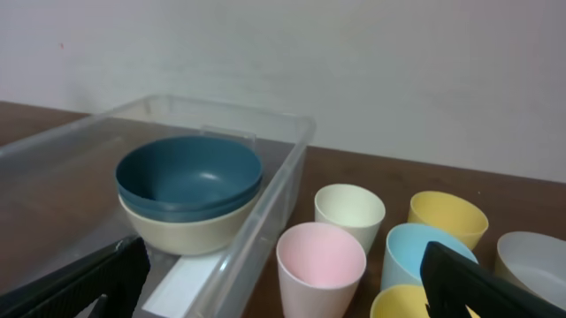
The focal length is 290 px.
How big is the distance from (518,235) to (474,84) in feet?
0.968

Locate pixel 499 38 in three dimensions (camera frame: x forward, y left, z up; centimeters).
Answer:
(47.8, -36.8, 20.1)

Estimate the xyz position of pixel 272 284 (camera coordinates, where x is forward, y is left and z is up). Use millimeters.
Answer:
(314, 8, -140)

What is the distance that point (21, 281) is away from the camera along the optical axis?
0.972 feet

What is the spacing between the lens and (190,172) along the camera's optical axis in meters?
0.415

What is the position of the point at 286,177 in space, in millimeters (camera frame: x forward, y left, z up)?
(271, -5, -18)

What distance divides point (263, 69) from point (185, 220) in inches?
15.87

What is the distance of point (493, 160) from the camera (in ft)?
1.855

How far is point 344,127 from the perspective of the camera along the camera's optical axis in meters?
0.611

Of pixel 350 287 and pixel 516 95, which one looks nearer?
pixel 350 287

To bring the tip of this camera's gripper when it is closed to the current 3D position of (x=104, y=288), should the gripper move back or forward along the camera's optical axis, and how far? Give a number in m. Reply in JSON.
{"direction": "back", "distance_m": 0.019}

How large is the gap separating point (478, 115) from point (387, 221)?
0.984ft

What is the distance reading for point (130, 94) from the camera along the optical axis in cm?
70.4

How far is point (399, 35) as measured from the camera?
0.512m

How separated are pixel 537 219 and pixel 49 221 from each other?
0.687 m

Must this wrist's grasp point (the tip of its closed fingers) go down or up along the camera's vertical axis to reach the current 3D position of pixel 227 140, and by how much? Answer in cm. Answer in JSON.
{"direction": "up", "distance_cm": 5.9}

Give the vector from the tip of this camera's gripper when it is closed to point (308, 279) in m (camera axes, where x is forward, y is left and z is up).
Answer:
(0.206, -0.029, -0.093)

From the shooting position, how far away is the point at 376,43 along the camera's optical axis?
0.527 metres

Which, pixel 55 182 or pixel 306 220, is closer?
pixel 55 182

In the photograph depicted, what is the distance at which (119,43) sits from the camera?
2.129ft

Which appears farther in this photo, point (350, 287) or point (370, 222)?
point (370, 222)

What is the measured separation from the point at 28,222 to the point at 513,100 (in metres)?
0.751

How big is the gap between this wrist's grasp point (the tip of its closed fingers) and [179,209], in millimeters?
207

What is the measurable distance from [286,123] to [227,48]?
0.284 metres

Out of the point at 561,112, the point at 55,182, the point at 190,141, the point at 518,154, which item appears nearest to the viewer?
the point at 55,182

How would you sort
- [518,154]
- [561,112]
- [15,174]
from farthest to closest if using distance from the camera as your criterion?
[518,154] > [561,112] > [15,174]

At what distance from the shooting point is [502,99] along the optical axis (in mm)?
516
